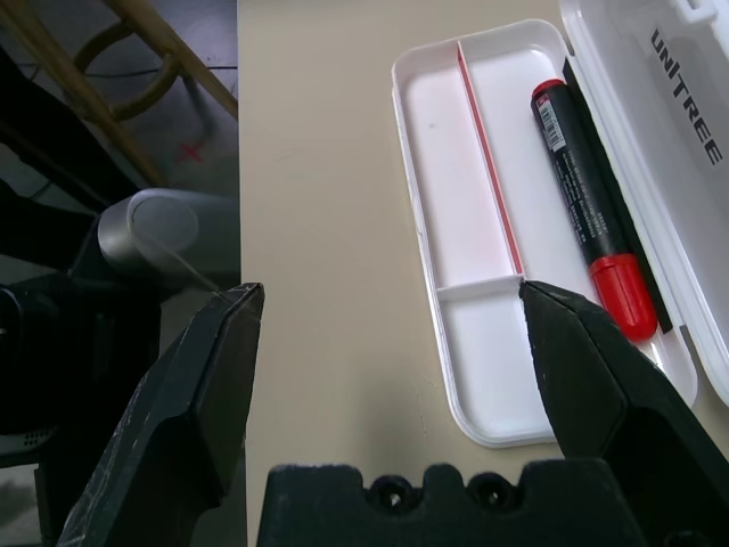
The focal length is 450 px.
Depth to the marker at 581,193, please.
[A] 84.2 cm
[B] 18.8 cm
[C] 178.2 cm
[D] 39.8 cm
[B]

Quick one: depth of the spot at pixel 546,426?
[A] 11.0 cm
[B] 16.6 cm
[B]

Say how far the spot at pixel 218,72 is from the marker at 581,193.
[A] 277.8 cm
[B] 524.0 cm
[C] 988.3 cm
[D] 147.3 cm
[D]

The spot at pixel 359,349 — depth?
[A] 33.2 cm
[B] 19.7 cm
[B]

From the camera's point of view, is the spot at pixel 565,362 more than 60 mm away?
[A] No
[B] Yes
[B]

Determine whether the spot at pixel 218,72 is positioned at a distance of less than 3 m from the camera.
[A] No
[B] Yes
[B]

